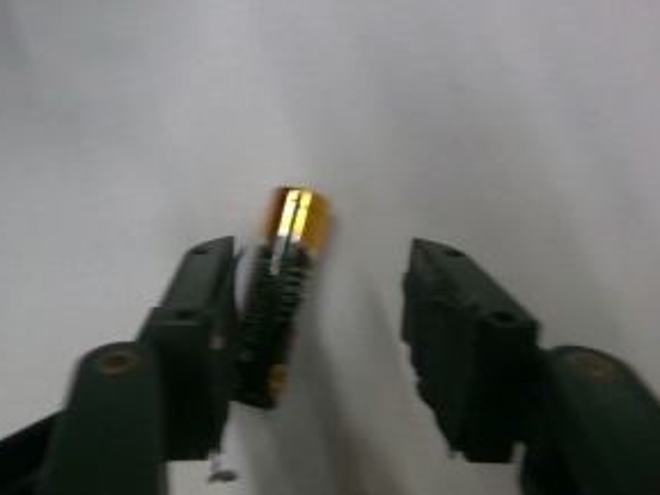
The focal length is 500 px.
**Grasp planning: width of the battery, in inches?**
0.4 in.

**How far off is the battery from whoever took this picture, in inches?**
4.4 in.

